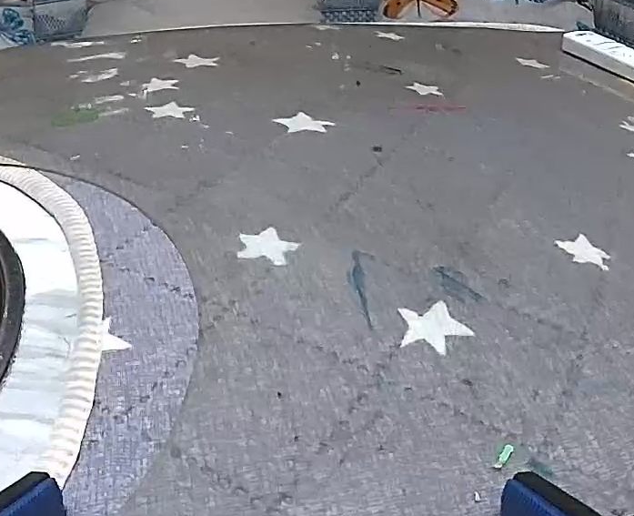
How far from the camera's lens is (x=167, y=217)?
0.26 meters

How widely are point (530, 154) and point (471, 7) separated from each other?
153.6 cm

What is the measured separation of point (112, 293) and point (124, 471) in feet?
0.25

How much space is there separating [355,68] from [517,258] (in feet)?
0.73

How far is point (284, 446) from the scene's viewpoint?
0.552ft

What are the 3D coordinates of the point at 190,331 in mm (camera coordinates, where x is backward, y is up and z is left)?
(-205, -22, 39)

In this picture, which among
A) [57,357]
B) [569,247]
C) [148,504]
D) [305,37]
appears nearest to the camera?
[148,504]

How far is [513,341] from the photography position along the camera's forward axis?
20.8cm

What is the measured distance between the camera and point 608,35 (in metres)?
1.73

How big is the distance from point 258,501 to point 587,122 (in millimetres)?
326

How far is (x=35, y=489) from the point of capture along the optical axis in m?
0.11

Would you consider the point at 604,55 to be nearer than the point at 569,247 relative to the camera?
No

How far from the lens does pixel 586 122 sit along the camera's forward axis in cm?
38.7

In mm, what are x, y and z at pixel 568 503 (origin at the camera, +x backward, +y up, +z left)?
(-108, -42, -44)

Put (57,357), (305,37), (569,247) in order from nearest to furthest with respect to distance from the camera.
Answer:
(57,357) → (569,247) → (305,37)

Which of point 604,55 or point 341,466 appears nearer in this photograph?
point 341,466

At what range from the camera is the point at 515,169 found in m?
0.32

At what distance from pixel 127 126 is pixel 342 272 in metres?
0.16

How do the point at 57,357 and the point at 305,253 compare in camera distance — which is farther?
the point at 305,253

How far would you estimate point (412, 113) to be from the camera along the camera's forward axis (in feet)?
1.21

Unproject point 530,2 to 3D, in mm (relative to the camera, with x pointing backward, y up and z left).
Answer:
(-1705, 705, -584)

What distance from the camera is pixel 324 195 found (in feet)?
0.92

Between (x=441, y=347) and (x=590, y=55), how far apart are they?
1.335 ft
